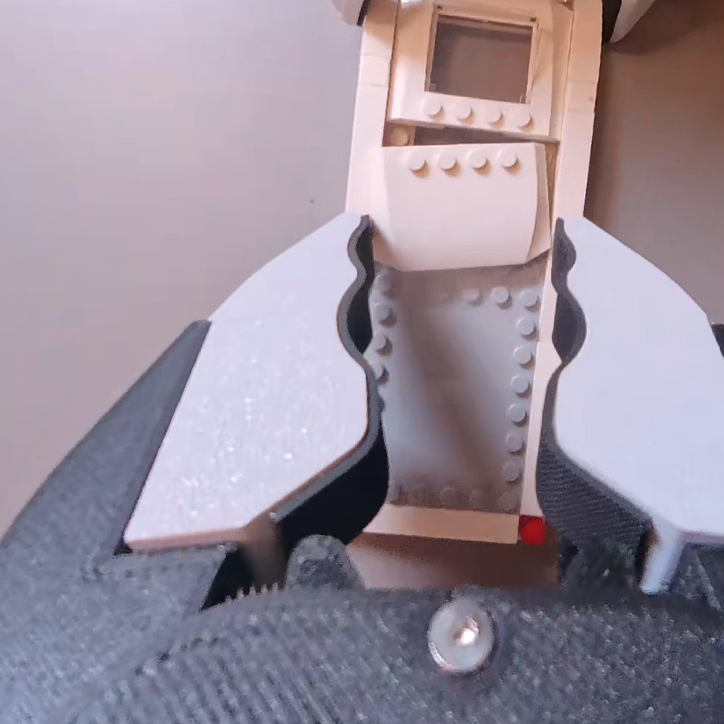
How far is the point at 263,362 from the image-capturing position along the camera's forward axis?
0.295 ft

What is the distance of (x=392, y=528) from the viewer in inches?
6.41

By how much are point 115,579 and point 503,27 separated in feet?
0.480

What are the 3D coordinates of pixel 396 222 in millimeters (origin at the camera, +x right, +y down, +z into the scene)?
(10, -37, 139)

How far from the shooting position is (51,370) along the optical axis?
6.90 inches

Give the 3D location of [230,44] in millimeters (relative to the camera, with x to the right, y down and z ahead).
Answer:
(-37, -91, 152)

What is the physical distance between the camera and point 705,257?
14.5 cm

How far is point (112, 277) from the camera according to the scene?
0.553 ft

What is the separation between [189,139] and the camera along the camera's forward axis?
0.158 meters

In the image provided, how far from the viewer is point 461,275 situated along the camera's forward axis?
0.150 meters

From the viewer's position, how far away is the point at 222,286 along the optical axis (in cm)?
16.5

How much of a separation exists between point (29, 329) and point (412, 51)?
13.0 centimetres

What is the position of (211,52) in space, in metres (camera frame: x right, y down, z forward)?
(-0.042, -0.089, 0.153)

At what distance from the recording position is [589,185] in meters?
0.146
